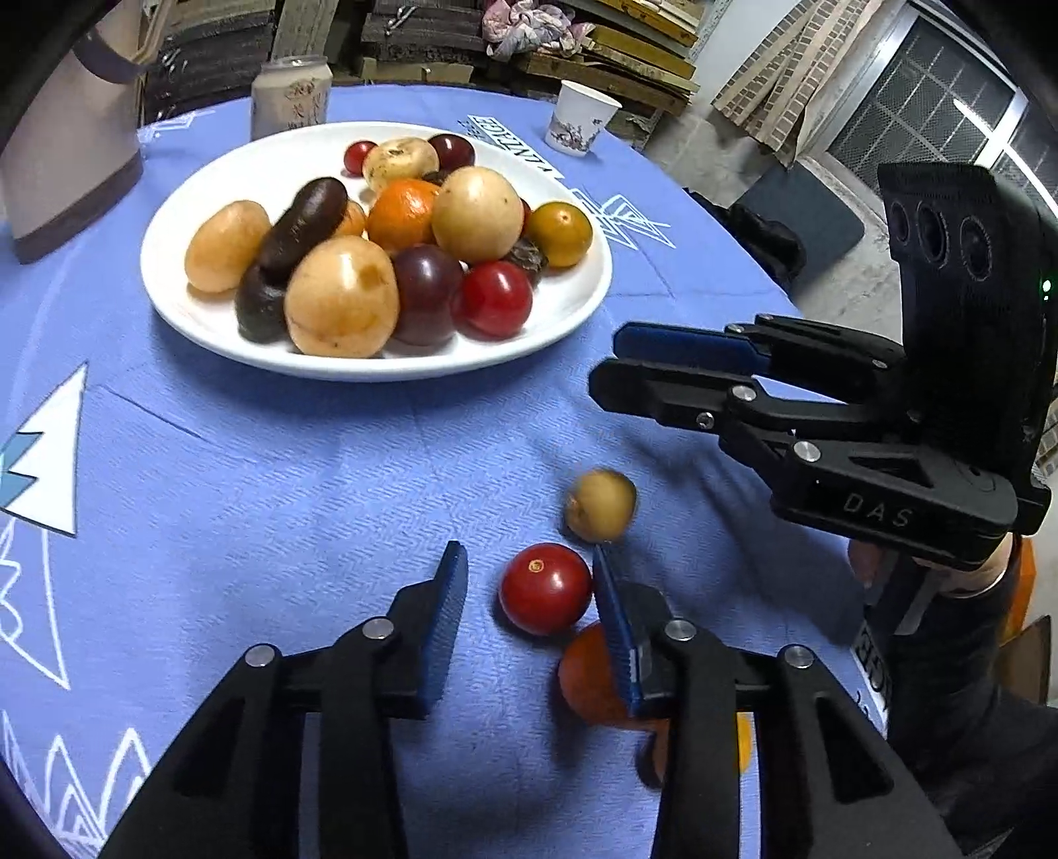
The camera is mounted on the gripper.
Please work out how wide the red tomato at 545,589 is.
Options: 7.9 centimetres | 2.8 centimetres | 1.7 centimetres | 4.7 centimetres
2.8 centimetres

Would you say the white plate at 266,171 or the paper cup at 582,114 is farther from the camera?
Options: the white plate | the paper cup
the paper cup

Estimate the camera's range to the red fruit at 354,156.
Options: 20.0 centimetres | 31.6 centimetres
20.0 centimetres

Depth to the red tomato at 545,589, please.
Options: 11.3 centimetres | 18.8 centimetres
11.3 centimetres

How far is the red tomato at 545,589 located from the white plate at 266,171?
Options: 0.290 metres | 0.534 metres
0.290 metres

